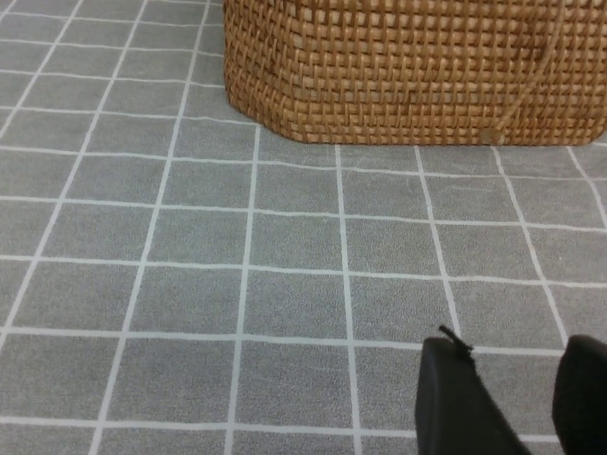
1. Where along the depth axis is the spot at pixel (585, 394), counting from the camera? Reply in plain English.
Roughly 11 cm.
2. Where along the depth axis is the spot at pixel (289, 427), counting from the camera? Reply in plain English.
Roughly 21 cm.
3. Where along the depth axis is the spot at pixel (418, 162), counting from the camera? Reply in plain English.
Roughly 35 cm.
